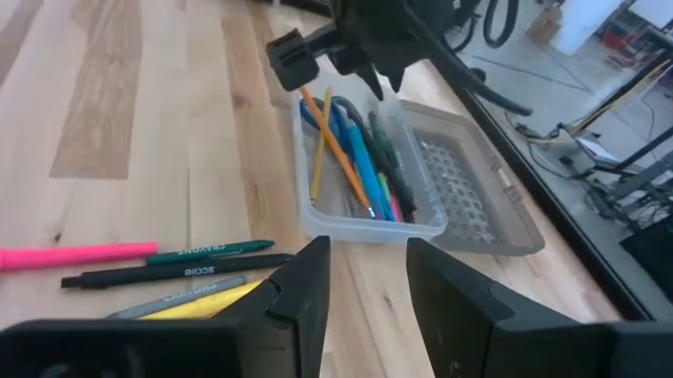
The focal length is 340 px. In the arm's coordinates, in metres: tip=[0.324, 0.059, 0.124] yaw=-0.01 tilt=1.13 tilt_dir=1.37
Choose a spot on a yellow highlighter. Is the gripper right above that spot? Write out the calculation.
Yellow highlighter: at (202, 309)
Going straight down, the gripper lands at: (263, 367)
Gap right in the picture ≈ -0.044 m
Gap up in the picture ≈ 0.027 m
Picture right, in the arm's axes = (cos(yaw), sin(yaw)) = (cos(-0.01), sin(-0.01)) = (1.000, -0.010)
Picture up, in the arm's axes = (-sin(yaw), cos(yaw)) = (0.010, 1.000)
Move = gap right * picture right + gap up * picture up = -0.044 * (1.000, -0.010) + 0.027 * (0.010, 1.000) = (-0.044, 0.027) m
New position = tip + move = (0.324, 0.059) + (-0.044, 0.027) = (0.280, 0.086) m
Distance to move = sqrt((-0.044)^2 + 0.027^2) = 0.052 m
Lined up (within 0.02 m)? 0.052 >= 0.02, so no
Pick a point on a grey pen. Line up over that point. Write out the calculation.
Grey pen: at (176, 299)
Going straight down, the gripper lands at: (263, 367)
Gap right in the picture ≈ -0.061 m
Gap up in the picture ≈ 0.032 m
Picture right, in the arm's axes = (cos(yaw), sin(yaw)) = (cos(-0.01), sin(-0.01)) = (1.000, -0.010)
Picture up, in the arm's axes = (-sin(yaw), cos(yaw)) = (0.010, 1.000)
Move = gap right * picture right + gap up * picture up = -0.061 * (1.000, -0.010) + 0.032 * (0.010, 1.000) = (-0.061, 0.033) m
New position = tip + move = (0.324, 0.059) + (-0.061, 0.033) = (0.263, 0.092) m
Distance to move = sqrt((-0.061)^2 + 0.033^2) = 0.069 m
Lined up before moving (within 0.02 m)? 0.069 >= 0.02, so no
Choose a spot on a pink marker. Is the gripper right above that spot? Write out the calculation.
Pink marker: at (17, 258)
Going straight down, the gripper lands at: (263, 367)
Gap right in the picture ≈ -0.148 m
Gap up in the picture ≈ 0.040 m
Picture right, in the arm's axes = (cos(yaw), sin(yaw)) = (cos(-0.01), sin(-0.01)) = (1.000, -0.010)
Picture up, in the arm's axes = (-sin(yaw), cos(yaw)) = (0.010, 1.000)
Move = gap right * picture right + gap up * picture up = -0.148 * (1.000, -0.010) + 0.040 * (0.010, 1.000) = (-0.148, 0.041) m
New position = tip + move = (0.324, 0.059) + (-0.148, 0.041) = (0.176, 0.100) m
Distance to move = sqrt((-0.148)^2 + 0.041^2) = 0.154 m
Lined up (within 0.02 m)? 0.154 >= 0.02, so no
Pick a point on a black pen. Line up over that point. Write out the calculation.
Black pen: at (101, 278)
Going straight down, the gripper lands at: (263, 367)
Gap right in the picture ≈ -0.104 m
Gap up in the picture ≈ 0.036 m
Picture right, in the arm's axes = (cos(yaw), sin(yaw)) = (cos(-0.01), sin(-0.01)) = (1.000, -0.010)
Picture up, in the arm's axes = (-sin(yaw), cos(yaw)) = (0.010, 1.000)
Move = gap right * picture right + gap up * picture up = -0.104 * (1.000, -0.010) + 0.036 * (0.010, 1.000) = (-0.104, 0.037) m
New position = tip + move = (0.324, 0.059) + (-0.104, 0.037) = (0.220, 0.096) m
Distance to move = sqrt((-0.104)^2 + 0.037^2) = 0.110 m
Lined up before moving (within 0.02 m)? 0.110 >= 0.02, so no
